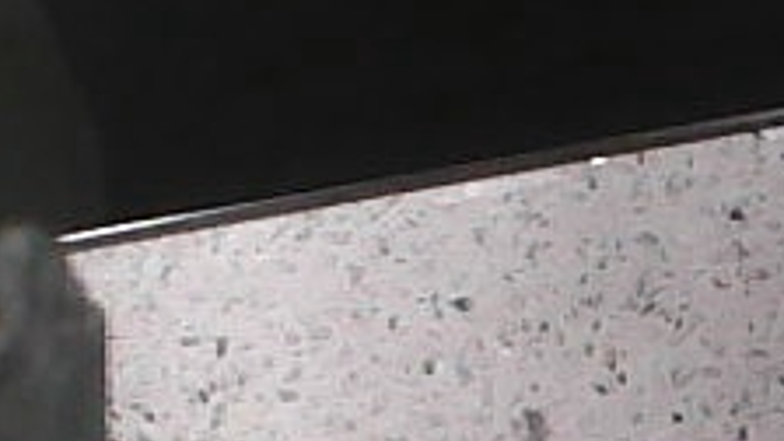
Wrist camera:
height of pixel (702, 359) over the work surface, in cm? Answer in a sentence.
Its height is 0.0 centimetres.
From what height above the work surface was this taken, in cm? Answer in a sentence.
It's 26.1 centimetres up.
